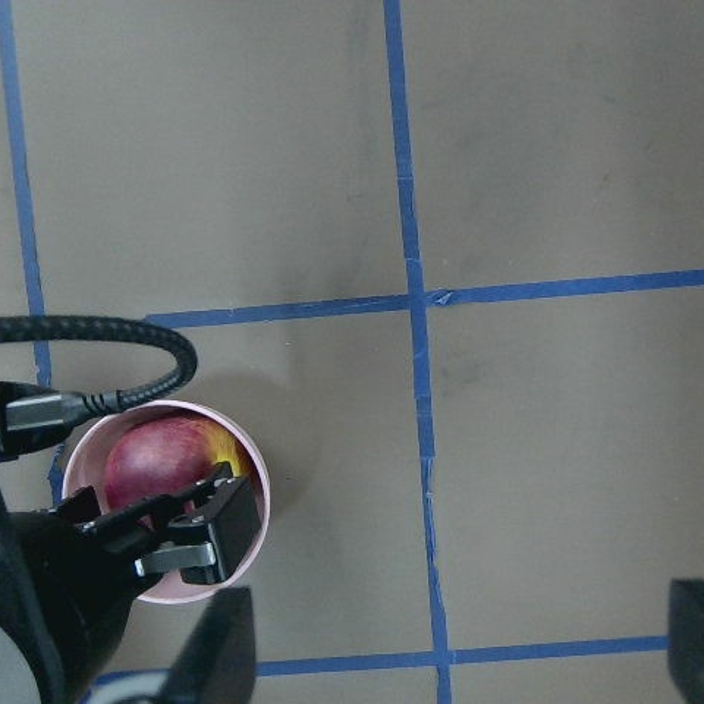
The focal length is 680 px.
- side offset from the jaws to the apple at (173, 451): left: 0.14 metres
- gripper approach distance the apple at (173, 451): 0.21 metres
